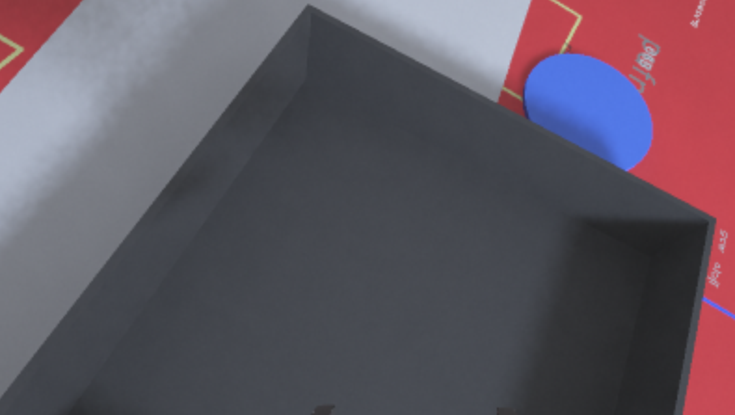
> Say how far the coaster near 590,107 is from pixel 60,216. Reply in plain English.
About 286 millimeters, straight-line.
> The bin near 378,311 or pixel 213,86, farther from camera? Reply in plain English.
It would be pixel 213,86.
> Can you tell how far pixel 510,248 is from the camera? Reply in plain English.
Looks like 292 millimeters.
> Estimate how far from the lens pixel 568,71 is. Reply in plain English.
Pixel 568,71 sits about 353 millimeters away.
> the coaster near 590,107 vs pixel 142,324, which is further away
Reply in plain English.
That would be the coaster near 590,107.
